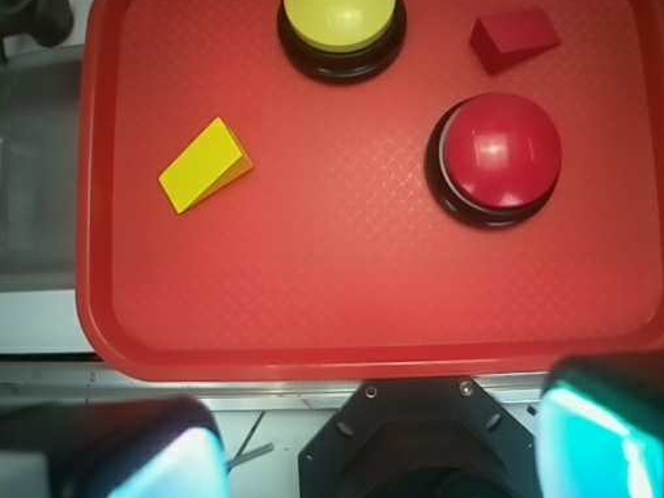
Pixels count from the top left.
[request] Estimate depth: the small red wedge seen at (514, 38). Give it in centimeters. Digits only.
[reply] 28.0
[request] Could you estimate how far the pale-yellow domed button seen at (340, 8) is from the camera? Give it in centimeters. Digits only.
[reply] 26.1
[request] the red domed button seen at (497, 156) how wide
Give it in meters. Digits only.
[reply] 0.074
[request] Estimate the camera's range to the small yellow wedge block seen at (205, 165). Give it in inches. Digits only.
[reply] 10.6
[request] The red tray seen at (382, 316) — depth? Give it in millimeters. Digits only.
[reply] 284
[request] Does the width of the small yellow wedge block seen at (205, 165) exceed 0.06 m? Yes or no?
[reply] No.
